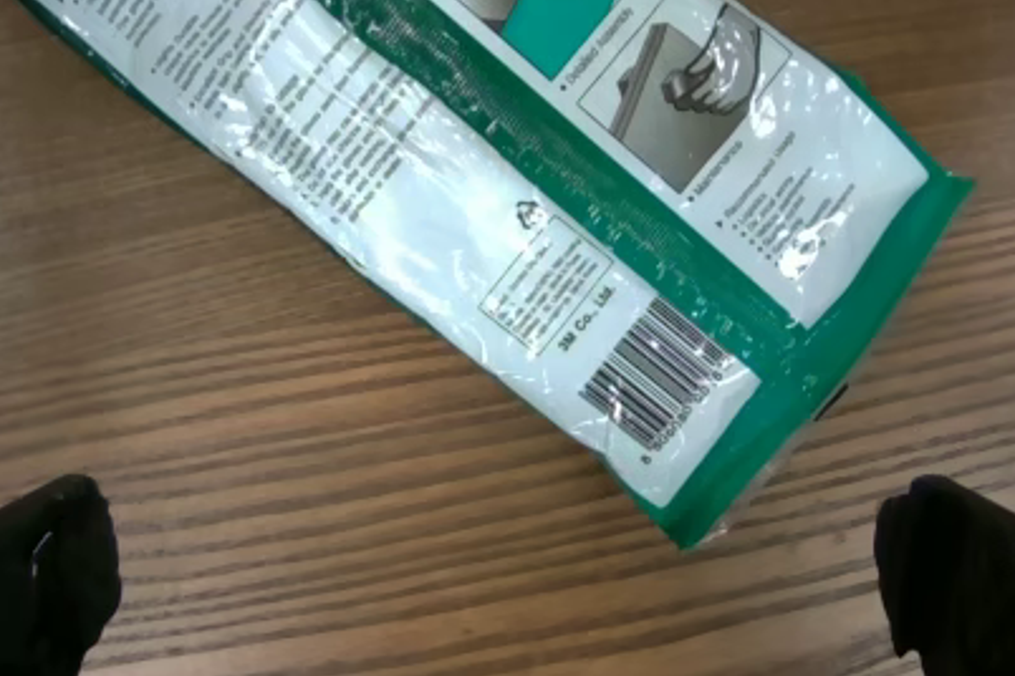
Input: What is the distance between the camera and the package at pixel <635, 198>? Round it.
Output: 0.22 meters
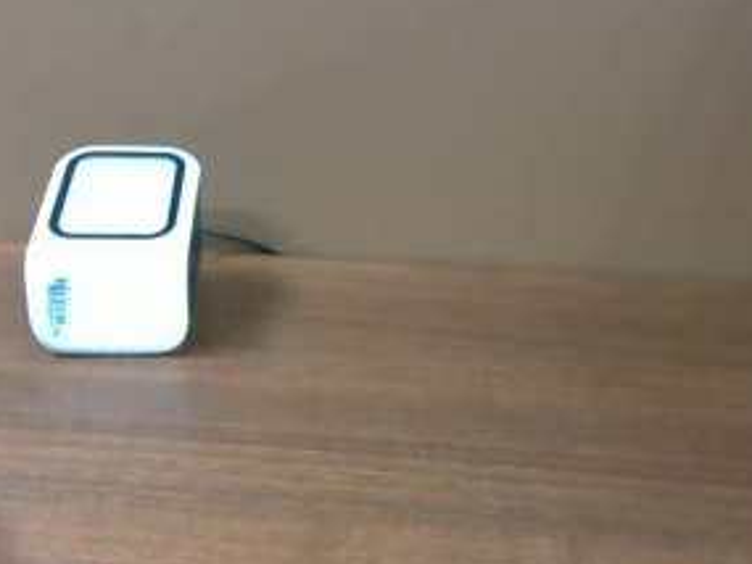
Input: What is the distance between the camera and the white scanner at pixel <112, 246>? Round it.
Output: 0.48 meters
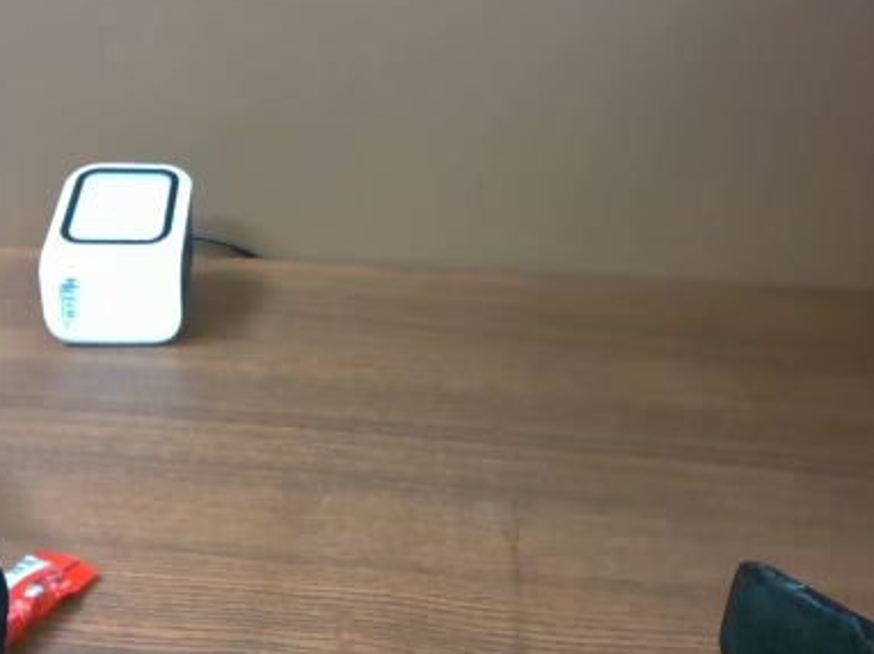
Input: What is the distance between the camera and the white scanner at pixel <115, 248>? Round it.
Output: 0.48 meters
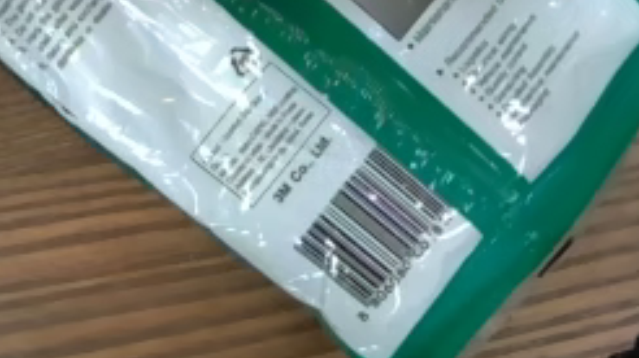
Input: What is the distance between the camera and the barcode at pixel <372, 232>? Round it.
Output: 0.23 meters
